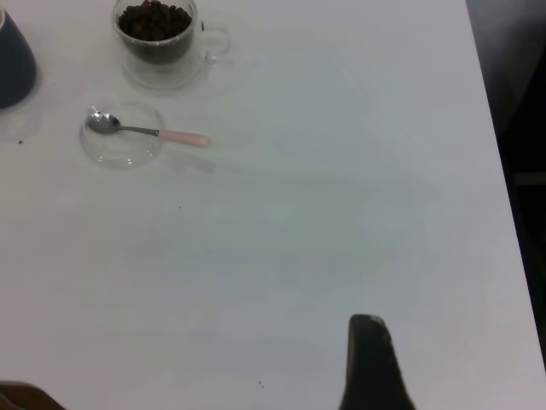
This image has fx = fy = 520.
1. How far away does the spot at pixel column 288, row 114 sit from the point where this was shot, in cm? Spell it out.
fifty-eight centimetres
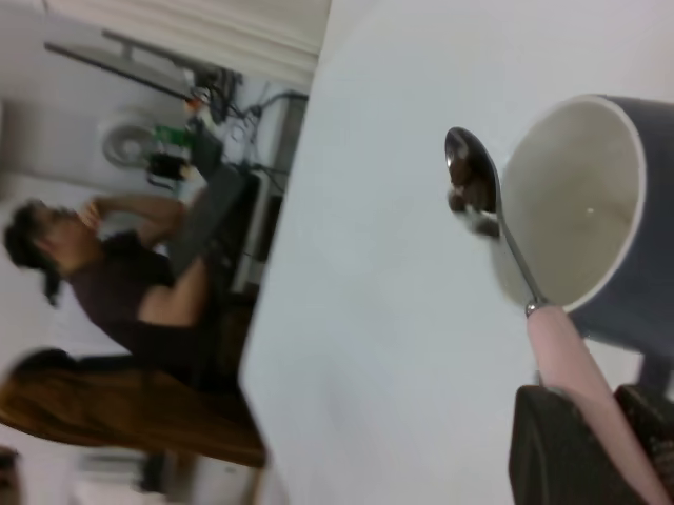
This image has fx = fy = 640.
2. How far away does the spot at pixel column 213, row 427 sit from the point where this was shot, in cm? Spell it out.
two hundred three centimetres
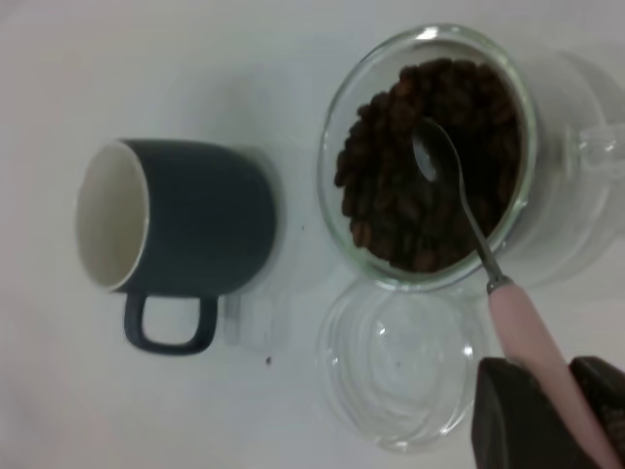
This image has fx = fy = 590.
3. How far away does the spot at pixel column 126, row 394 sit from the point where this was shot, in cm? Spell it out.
forty-seven centimetres
